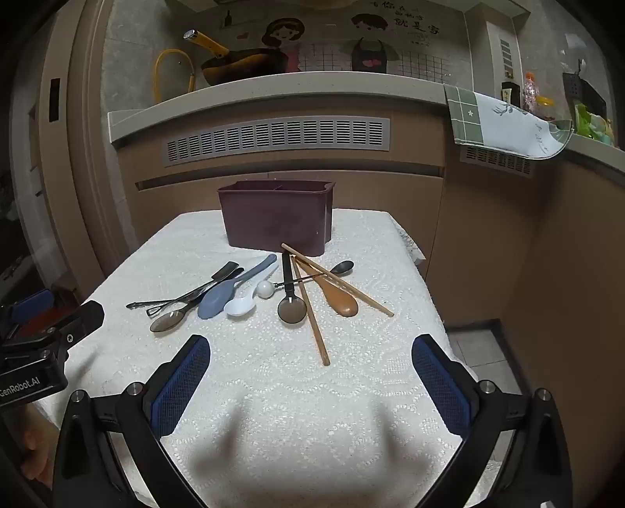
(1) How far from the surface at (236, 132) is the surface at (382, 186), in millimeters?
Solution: 376 millimeters
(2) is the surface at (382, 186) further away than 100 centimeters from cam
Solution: no
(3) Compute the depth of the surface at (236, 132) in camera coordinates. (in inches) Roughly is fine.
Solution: 19 inches
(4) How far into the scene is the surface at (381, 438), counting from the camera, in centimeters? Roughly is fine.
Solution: 14 centimeters
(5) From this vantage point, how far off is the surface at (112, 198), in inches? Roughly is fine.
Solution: 21 inches
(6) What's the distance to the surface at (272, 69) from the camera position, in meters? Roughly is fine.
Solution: 0.59 meters
